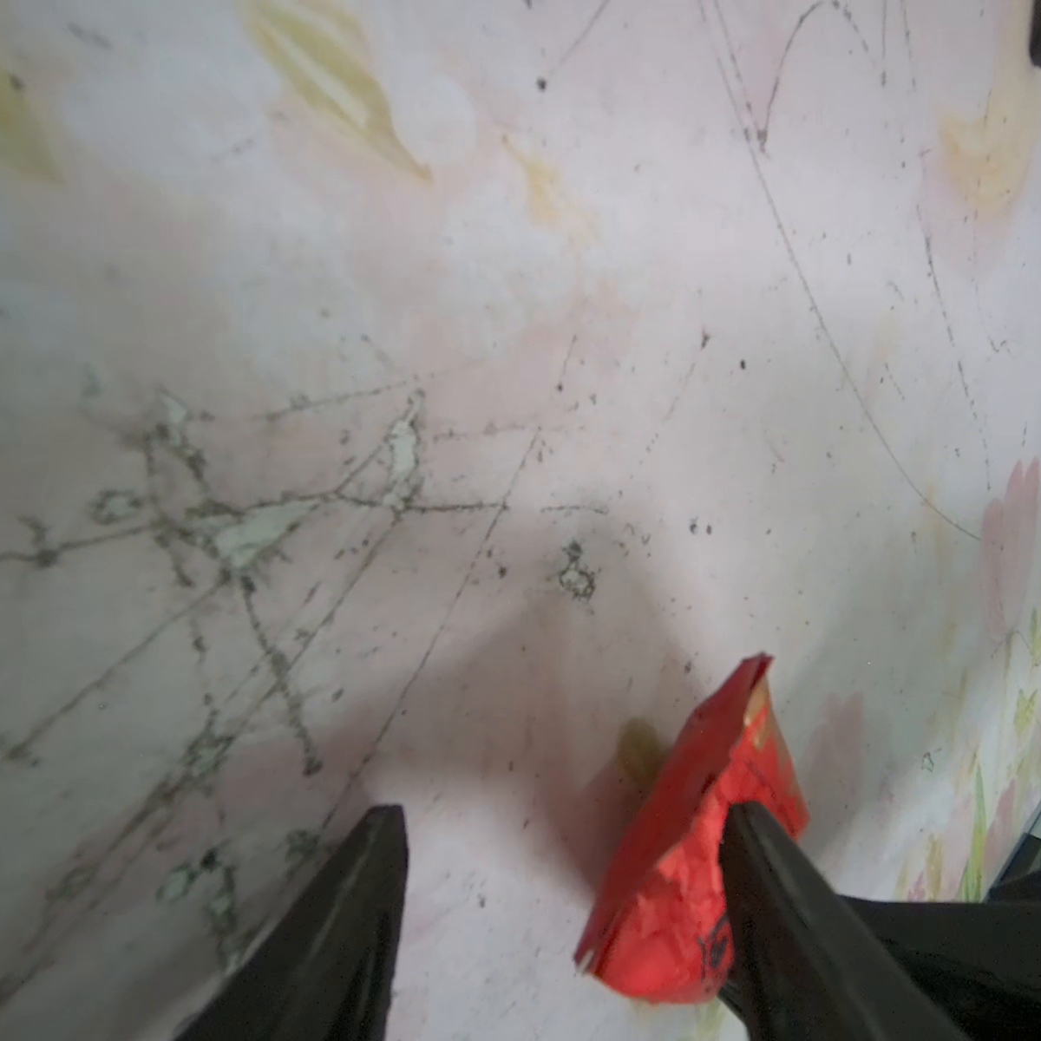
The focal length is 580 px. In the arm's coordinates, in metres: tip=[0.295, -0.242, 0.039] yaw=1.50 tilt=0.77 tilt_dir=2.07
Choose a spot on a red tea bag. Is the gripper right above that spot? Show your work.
Red tea bag: at (654, 945)
Going straight down, the gripper lands at: (487, 775)
Error right in the image: about 0.018 m
Error up in the image: about -0.025 m
Image right, in the arm's axes = (cos(yaw), sin(yaw)) = (cos(1.50), sin(1.50)) = (0.071, 0.997)
Image up, in the arm's axes = (-sin(yaw), cos(yaw)) = (-0.997, 0.071)
Move = error right * image right + error up * image up = 0.018 * (0.071, 0.997) + (-0.025) * (-0.997, 0.071) = (0.026, 0.016) m
Target = tip + move = (0.295, -0.242) + (0.026, 0.016) = (0.321, -0.226) m
Length of the move = sqrt(0.026^2 + 0.016^2) = 0.031 m
Lined up (within 0.02 m)? 0.031 >= 0.02, so no
